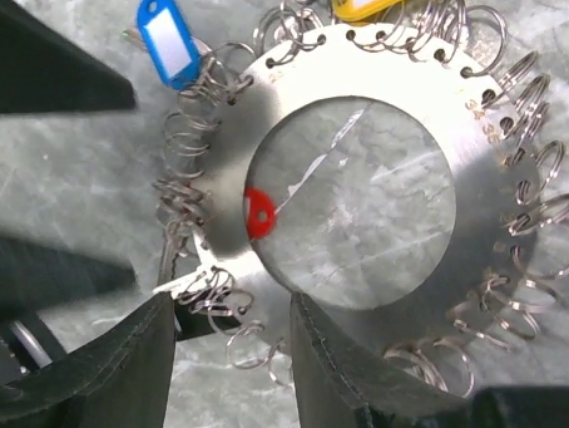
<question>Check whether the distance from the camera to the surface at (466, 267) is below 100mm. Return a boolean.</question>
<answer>false</answer>
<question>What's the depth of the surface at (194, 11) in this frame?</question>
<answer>around 225mm</answer>
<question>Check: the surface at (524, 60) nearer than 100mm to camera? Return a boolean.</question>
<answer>false</answer>
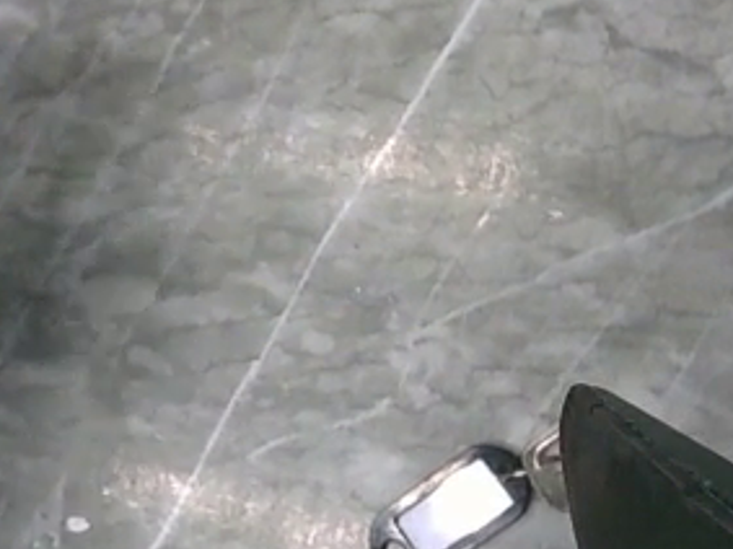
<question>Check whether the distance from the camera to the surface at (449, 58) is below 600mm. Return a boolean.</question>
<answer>true</answer>
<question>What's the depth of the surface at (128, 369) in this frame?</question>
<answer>around 306mm</answer>
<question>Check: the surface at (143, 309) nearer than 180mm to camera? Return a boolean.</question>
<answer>false</answer>
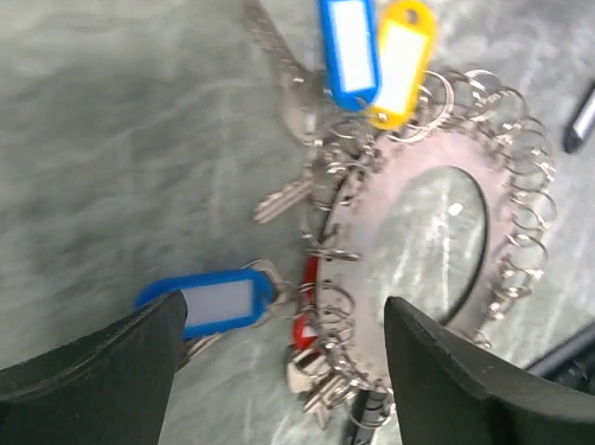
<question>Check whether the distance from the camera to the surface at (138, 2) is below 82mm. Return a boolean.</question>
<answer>false</answer>
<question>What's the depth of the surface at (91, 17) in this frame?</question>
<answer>around 124mm</answer>
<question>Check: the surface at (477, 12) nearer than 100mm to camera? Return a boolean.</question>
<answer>false</answer>
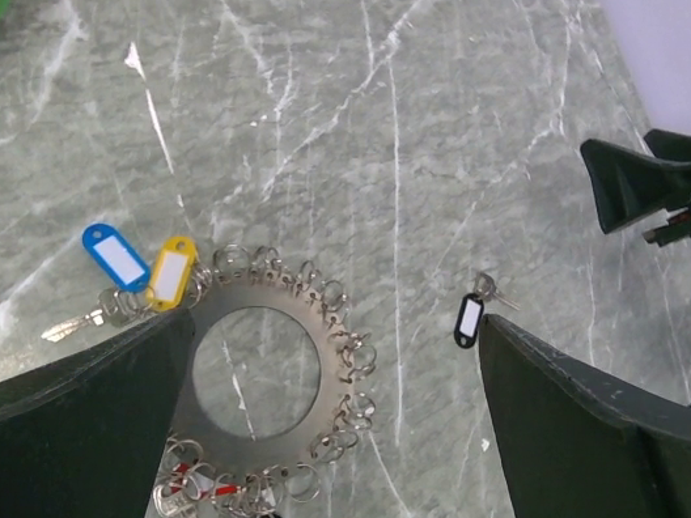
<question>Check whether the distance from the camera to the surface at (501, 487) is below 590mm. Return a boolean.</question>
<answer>true</answer>
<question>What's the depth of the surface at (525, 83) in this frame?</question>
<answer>around 546mm</answer>
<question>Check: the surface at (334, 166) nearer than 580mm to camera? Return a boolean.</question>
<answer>true</answer>
